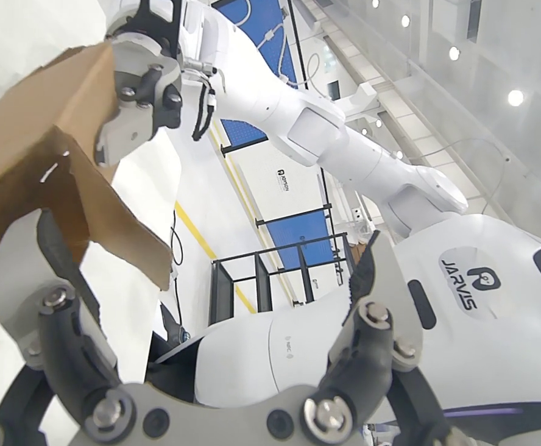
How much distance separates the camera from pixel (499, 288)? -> about 0.38 m
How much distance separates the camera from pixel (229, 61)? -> about 0.33 m
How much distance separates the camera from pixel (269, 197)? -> about 4.04 m
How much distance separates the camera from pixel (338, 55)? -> about 5.69 m
